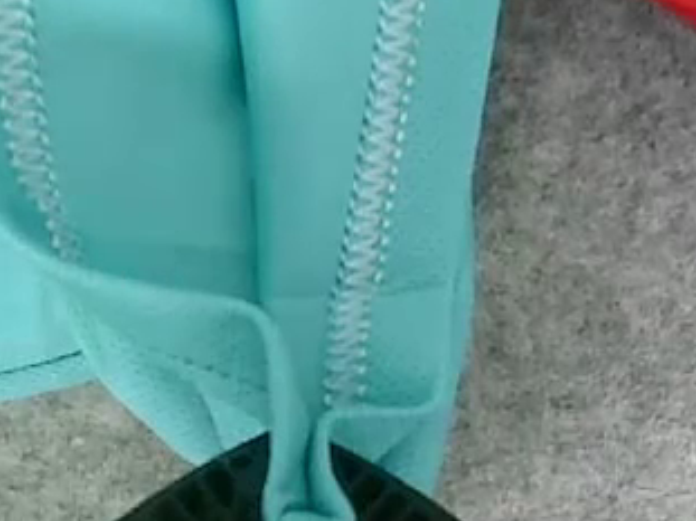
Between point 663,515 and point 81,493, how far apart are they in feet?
0.410

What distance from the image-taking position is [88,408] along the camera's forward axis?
0.685ft

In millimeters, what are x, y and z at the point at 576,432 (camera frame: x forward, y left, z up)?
(205, -47, -35)

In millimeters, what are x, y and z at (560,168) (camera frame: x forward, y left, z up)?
(182, -38, 17)

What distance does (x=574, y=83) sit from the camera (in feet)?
0.576

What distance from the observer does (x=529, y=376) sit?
200mm

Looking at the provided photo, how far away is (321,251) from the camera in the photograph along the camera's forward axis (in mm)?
146

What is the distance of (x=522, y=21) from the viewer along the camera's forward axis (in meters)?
0.172

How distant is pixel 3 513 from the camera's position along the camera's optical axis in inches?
8.72

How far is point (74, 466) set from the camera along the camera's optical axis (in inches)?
8.47

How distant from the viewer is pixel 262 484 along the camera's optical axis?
0.409 feet

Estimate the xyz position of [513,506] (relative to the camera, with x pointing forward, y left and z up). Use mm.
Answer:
(213, -36, -53)

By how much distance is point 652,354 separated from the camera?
7.74 inches
